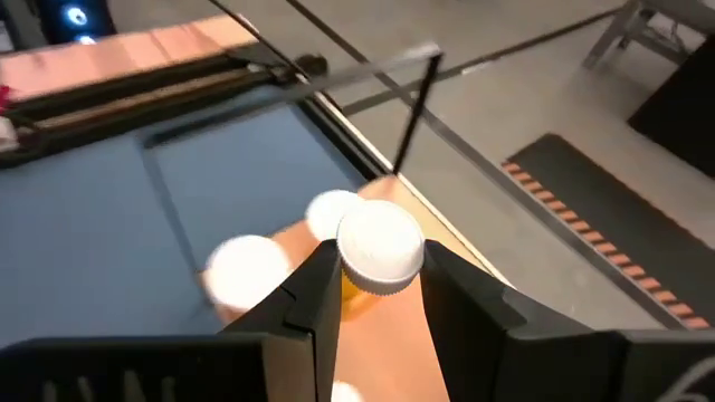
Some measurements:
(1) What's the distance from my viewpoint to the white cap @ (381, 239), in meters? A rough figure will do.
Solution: 0.10 m.
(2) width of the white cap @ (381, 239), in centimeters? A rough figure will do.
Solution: 2 cm.
